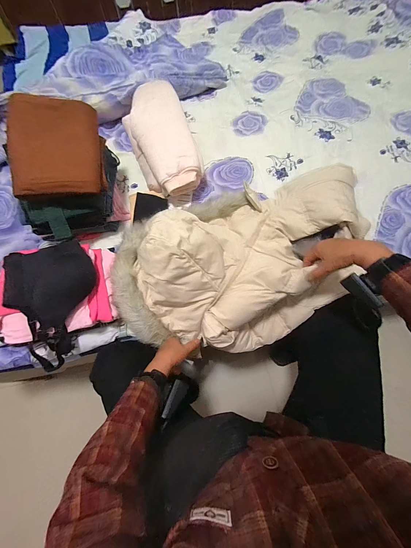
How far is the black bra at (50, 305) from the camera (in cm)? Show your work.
Endpoints: (52, 245), (51, 372)
Real size ≈ 28.2 cm
Apparent size = √((52 − 51)² + (372 − 245)²) = 127 px
Focal length ≈ 230 px
Depth = focal length × real size ÷ apparent size = 230 × 28.2 ÷ 127 = 51.1 cm
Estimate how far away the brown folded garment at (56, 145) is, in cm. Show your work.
Endpoints: (55, 97), (55, 195)
Real size ≈ 21.4 cm
Apparent size = 195 − 97 = 98 px
Depth = focal length × real size ÷ apparent size = 230 × 21.4 ÷ 98 = 50.2 cm
